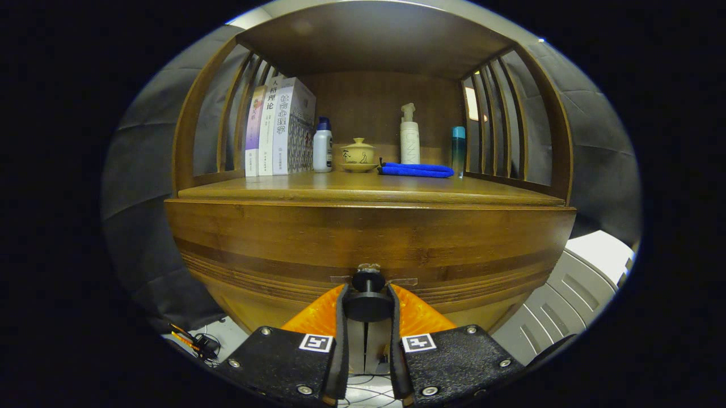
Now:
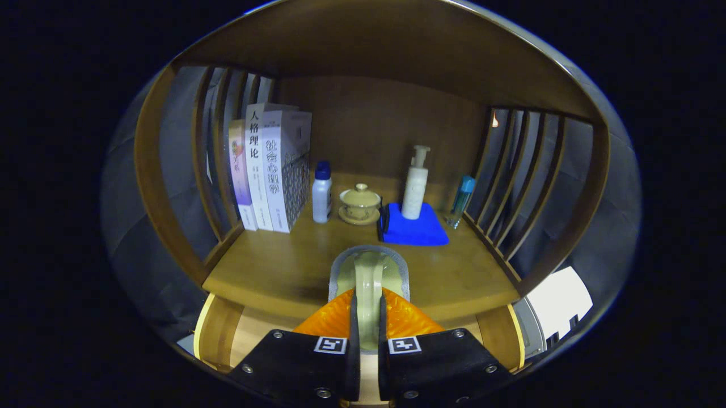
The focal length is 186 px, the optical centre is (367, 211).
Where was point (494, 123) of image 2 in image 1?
[468, 90]
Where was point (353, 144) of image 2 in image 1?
[351, 118]
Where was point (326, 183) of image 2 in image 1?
[327, 133]
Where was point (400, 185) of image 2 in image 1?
[396, 149]
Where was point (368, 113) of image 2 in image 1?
[360, 94]
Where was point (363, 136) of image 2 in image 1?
[358, 111]
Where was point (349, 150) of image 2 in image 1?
[347, 123]
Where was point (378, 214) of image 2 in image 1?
[377, 162]
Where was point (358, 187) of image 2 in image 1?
[356, 140]
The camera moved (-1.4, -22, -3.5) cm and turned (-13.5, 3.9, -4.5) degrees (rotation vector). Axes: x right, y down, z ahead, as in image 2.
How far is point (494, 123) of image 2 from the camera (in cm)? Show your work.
Same point in image 1: (468, 90)
Lens distortion: too large to triangulate
Depth by eye ≈ 34.8 cm
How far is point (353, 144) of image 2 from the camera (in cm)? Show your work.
Same point in image 1: (351, 118)
Lens distortion: too large to triangulate
Depth by eye ≈ 40.6 cm
